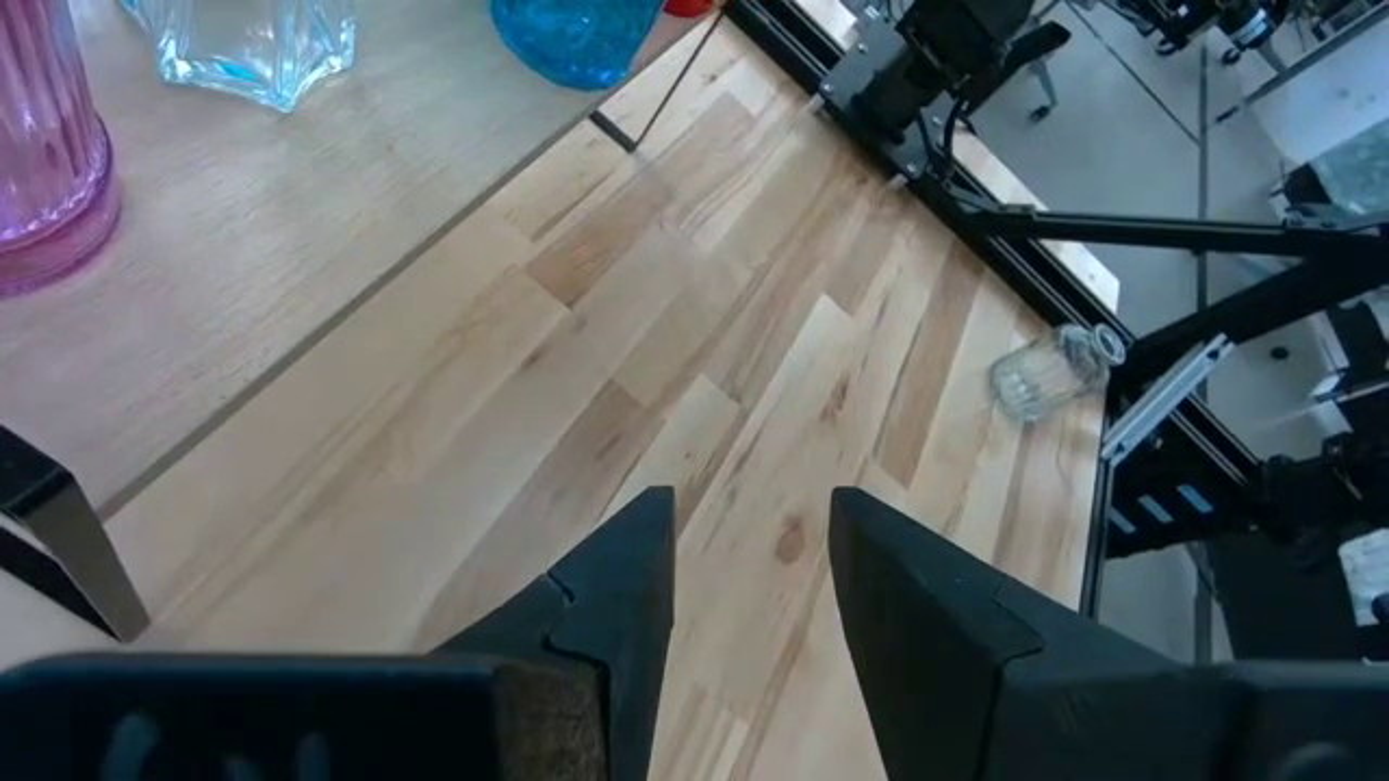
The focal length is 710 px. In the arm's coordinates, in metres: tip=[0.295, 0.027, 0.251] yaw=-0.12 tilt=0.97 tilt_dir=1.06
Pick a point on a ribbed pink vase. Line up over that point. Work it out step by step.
Ribbed pink vase: at (59, 198)
Spot straight below the gripper: (434, 701)
Offset right in the picture ≈ -0.133 m
Offset up in the picture ≈ 0.084 m
Picture right, in the arm's axes = (cos(yaw), sin(yaw)) = (cos(-0.12), sin(-0.12)) = (0.993, -0.120)
Picture up, in the arm's axes = (-sin(yaw), cos(yaw)) = (0.120, 0.993)
Move = offset right · picture right + offset up · picture up = -0.133 · (0.993, -0.120) + 0.084 · (0.120, 0.993) = (-0.122, 0.099) m
Target = tip + move = (0.295, 0.027) + (-0.122, 0.099) = (0.173, 0.126) m
Length of the move = √((-0.122)² + 0.099²) = 0.157 m
Lined up before the move (within 0.02 m)? 0.157 ≥ 0.02, so no
